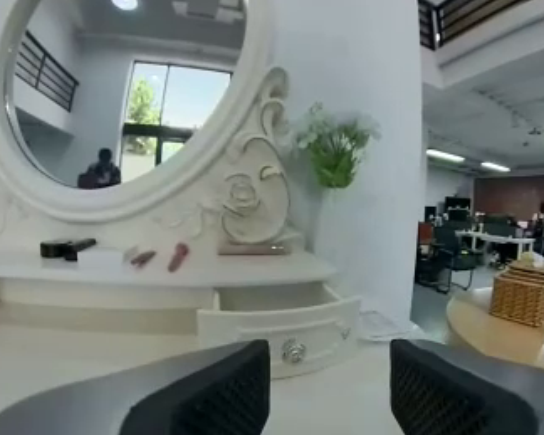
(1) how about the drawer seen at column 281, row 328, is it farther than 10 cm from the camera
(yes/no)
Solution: yes
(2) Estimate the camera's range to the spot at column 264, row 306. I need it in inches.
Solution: 12.5 in
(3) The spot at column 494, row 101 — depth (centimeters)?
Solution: 231.8 cm
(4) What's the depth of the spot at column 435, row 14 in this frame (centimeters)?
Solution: 220.5 cm
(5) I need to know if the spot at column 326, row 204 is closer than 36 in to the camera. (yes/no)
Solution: yes
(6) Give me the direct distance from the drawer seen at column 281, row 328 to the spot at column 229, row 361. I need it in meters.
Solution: 0.163 m
